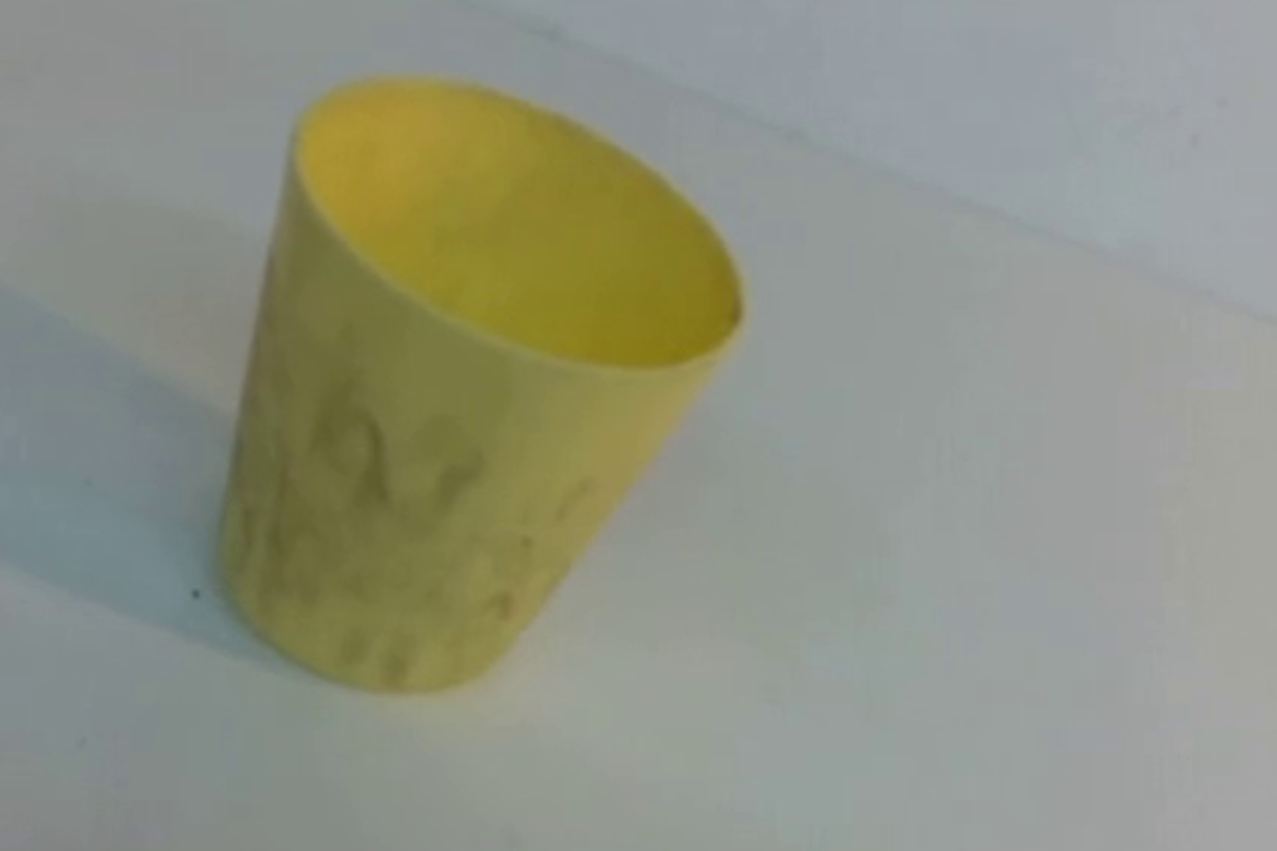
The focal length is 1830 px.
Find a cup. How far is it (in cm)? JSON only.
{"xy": [454, 390], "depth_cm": 27.1}
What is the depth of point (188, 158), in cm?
43.1
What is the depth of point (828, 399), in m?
0.466
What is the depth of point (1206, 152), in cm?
57.5
